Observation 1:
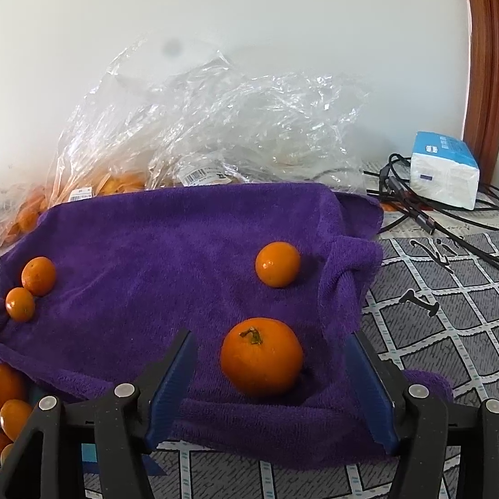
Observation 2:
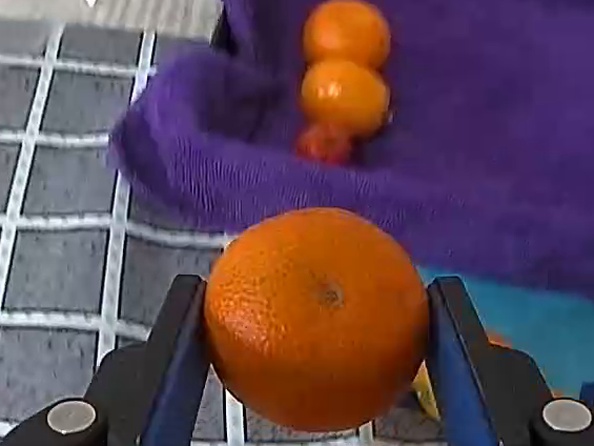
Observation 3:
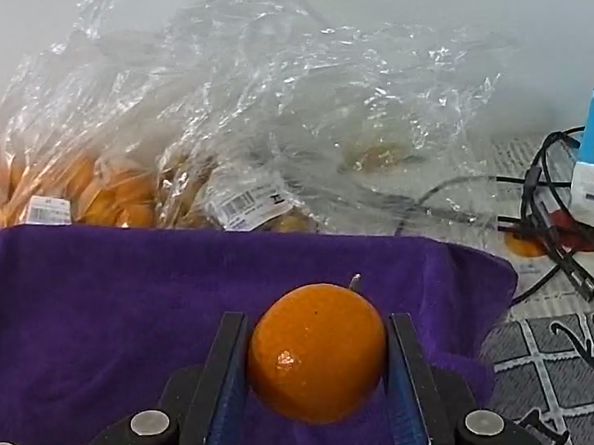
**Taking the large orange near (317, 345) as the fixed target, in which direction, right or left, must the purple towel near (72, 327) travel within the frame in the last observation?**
Right.

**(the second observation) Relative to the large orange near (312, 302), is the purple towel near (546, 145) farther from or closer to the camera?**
Farther.

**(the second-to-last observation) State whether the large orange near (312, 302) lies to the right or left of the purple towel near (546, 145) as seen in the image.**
Left.

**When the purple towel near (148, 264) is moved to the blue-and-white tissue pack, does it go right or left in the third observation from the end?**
Right.

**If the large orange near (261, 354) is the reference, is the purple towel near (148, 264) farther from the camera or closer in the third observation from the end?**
Farther.

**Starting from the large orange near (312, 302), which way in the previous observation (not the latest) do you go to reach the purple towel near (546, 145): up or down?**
Up.

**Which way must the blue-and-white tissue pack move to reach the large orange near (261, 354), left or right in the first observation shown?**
Left.

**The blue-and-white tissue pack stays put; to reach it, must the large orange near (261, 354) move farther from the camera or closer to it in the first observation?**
Farther.

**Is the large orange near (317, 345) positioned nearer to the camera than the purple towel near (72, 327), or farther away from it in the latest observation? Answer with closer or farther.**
Closer.

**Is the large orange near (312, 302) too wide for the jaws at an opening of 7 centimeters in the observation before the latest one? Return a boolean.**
False

